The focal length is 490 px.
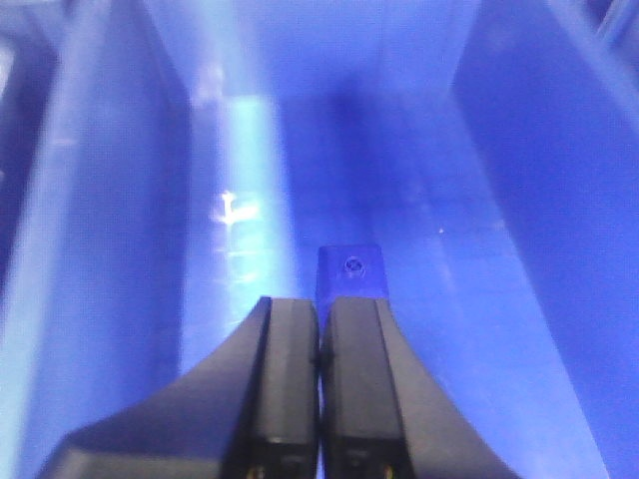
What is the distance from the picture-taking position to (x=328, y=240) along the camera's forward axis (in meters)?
0.435

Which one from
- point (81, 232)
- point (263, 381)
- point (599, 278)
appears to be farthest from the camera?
point (599, 278)

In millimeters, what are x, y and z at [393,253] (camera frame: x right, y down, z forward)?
(74, 32, 428)

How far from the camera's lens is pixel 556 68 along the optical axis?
365 mm

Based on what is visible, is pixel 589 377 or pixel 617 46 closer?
pixel 589 377

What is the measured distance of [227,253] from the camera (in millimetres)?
424

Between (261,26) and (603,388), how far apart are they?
40.2 centimetres

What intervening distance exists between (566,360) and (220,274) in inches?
10.79

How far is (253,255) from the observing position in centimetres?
42.3

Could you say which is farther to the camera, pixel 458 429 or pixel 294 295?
pixel 294 295

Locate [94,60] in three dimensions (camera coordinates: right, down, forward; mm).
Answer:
(-136, -100, 317)

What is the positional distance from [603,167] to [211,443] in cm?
33.6

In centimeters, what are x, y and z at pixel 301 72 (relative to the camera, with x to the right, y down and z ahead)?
(-0.8, -14.9, 50.9)

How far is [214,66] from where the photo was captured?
49.0cm

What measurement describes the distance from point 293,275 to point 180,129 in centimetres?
20.8

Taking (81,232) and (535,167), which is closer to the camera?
(81,232)

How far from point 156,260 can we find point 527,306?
30.1 centimetres

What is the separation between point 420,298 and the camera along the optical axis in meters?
0.403

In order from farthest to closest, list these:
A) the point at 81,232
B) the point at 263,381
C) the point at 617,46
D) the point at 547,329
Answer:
the point at 617,46
the point at 547,329
the point at 81,232
the point at 263,381

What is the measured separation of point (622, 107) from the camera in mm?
303

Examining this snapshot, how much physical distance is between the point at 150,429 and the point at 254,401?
2.0 centimetres

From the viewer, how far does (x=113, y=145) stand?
327mm

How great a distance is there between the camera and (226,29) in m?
0.461
